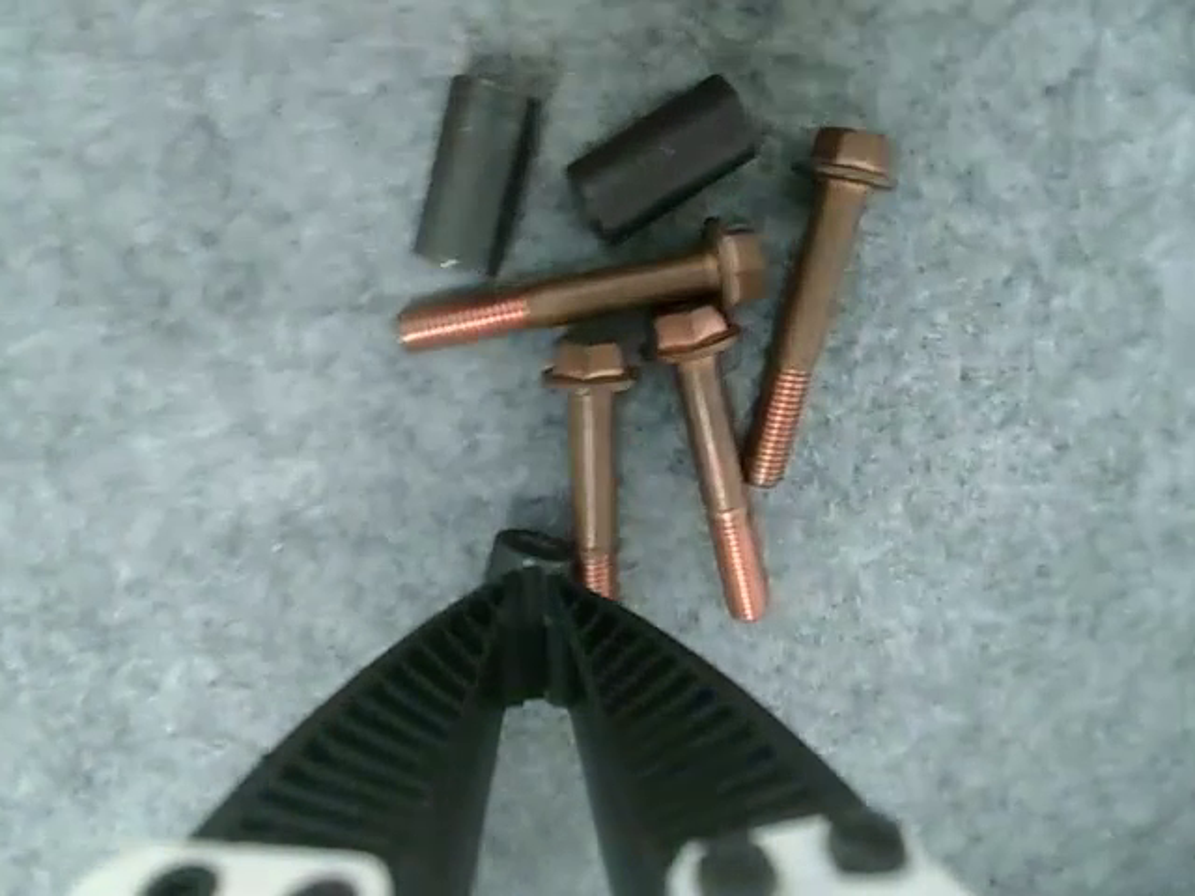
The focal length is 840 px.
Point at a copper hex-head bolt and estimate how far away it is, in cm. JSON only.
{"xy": [848, 157], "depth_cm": 16.3}
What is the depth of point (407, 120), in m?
0.168
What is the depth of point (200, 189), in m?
0.167
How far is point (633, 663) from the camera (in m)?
0.109
